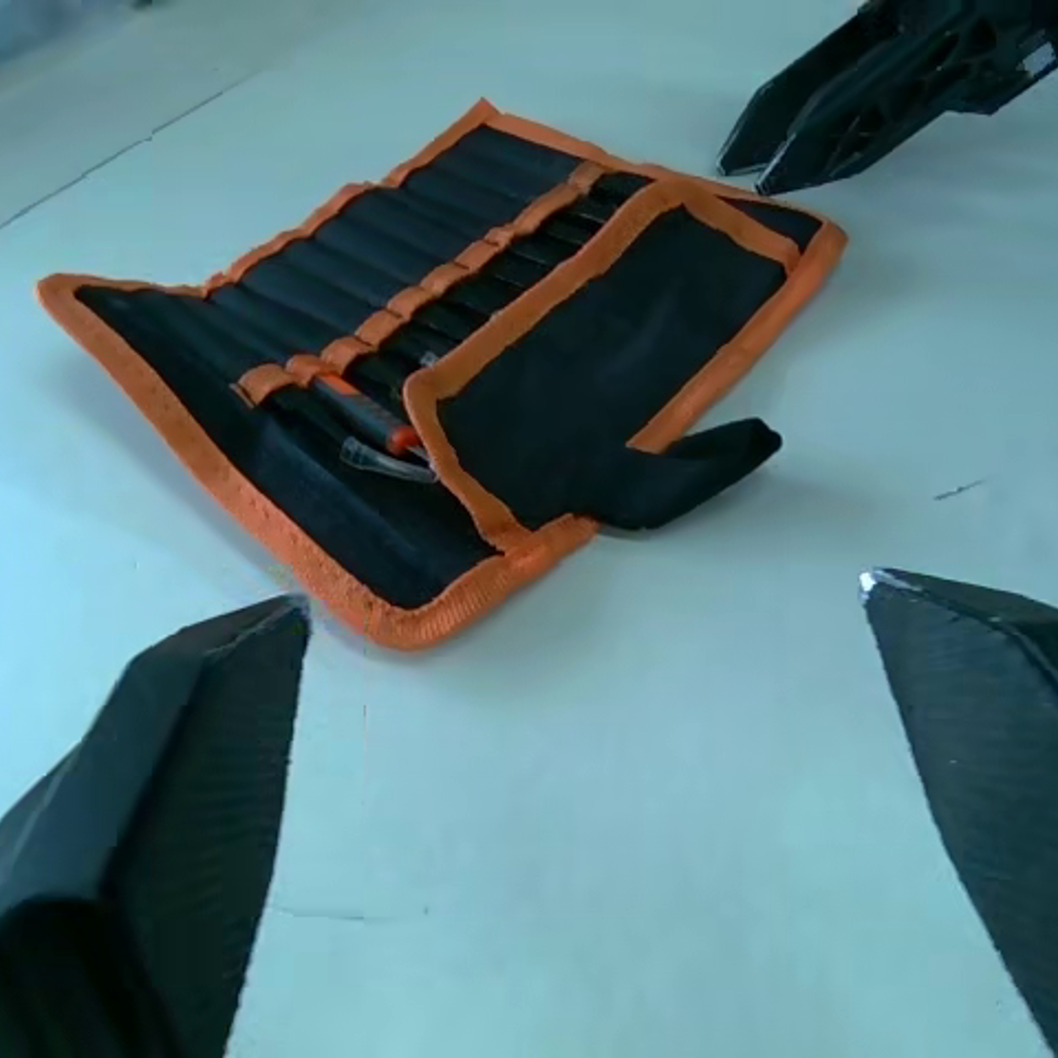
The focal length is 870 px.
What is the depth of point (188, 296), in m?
0.27
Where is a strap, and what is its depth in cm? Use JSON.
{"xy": [640, 490], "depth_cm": 21.0}
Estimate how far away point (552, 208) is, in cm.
28.8
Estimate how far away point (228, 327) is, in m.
0.26
